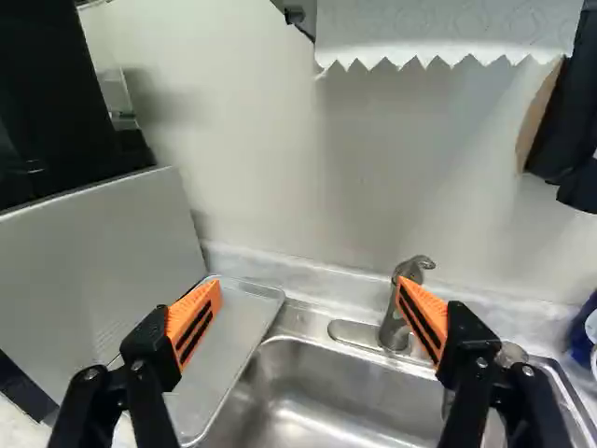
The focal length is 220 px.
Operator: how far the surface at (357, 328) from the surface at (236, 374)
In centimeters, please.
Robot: 25.5
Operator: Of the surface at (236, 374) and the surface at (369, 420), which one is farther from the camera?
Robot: surface at (369, 420)
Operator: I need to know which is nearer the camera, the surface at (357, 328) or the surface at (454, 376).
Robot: surface at (454, 376)
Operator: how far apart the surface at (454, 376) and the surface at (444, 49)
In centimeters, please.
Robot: 22.9
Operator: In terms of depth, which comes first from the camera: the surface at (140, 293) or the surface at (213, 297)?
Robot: surface at (213, 297)
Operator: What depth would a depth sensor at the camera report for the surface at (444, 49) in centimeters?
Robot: 17.2
